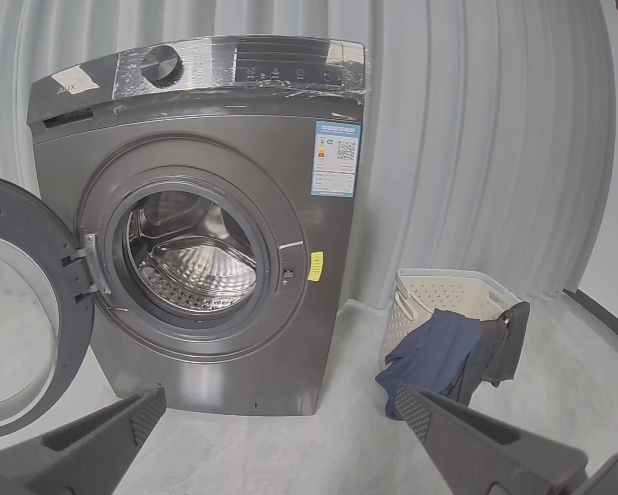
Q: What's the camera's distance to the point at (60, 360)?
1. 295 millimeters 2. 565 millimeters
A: 1
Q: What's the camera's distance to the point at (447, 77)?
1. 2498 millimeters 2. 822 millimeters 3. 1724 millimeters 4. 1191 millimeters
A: 2
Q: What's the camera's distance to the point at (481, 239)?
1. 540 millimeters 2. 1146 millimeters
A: 2
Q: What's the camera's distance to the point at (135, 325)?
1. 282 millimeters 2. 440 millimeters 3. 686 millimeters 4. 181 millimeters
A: 2
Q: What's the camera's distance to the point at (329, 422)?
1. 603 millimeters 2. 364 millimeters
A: 1
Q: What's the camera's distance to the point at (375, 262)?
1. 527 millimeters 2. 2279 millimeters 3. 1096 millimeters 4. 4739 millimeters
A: 3
